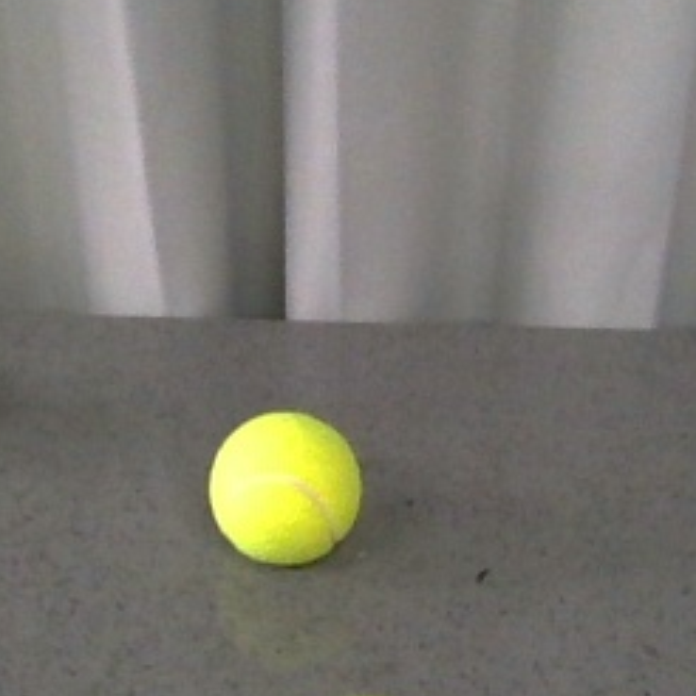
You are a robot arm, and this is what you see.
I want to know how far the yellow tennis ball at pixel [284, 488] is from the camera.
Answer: Around 18.9 inches.
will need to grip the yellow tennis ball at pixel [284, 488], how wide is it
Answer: Around 2.6 inches.
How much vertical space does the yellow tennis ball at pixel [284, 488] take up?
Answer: Around 2.5 inches.
